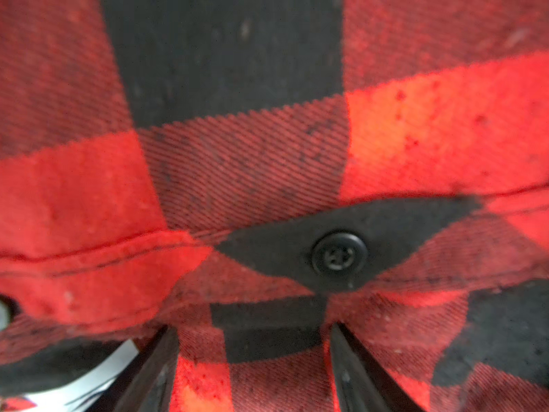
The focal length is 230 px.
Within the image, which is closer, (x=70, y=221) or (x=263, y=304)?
(x=70, y=221)

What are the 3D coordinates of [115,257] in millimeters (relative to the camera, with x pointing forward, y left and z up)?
(64, 47, -14)

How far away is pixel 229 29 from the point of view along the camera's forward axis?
4.7 centimetres

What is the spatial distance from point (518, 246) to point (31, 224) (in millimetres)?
134

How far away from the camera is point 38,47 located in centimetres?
4.4

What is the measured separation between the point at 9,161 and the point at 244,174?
0.06 m

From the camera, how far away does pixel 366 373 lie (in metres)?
0.07

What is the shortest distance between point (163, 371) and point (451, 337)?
3.98 inches

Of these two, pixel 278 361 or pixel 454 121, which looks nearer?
pixel 454 121

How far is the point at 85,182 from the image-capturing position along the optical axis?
5.6 cm

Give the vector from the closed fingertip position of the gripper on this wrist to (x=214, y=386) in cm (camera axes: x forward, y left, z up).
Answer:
(0.1, 1.6, -2.0)

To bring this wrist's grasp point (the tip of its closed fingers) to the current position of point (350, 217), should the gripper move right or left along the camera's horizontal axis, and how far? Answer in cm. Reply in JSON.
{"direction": "right", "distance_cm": 3.1}

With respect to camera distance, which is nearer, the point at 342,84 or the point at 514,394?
the point at 342,84

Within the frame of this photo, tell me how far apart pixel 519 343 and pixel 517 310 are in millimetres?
17

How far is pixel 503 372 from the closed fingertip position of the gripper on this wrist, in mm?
99

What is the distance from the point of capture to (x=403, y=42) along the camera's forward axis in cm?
5.2

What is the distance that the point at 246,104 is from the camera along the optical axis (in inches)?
2.08

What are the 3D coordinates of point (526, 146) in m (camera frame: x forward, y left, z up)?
(0.062, -0.061, 0.013)

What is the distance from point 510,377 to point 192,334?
0.410 feet

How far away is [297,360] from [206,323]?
41mm

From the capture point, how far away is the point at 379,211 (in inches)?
2.68

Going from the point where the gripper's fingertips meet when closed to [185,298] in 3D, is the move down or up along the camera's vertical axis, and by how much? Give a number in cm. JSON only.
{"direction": "up", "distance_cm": 2.1}

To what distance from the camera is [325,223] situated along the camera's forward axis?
0.221 ft

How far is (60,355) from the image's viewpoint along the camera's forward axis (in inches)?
2.97

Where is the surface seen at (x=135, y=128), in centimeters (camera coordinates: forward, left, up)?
(5.3, 3.4, 1.7)
